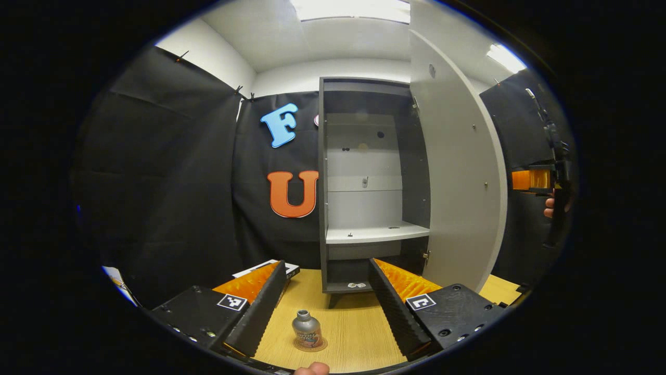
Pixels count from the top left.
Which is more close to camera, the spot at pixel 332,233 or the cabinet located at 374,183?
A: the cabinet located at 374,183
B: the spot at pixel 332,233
B
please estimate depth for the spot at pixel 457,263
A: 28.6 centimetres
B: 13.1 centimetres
A
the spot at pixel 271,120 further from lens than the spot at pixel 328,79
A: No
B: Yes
B
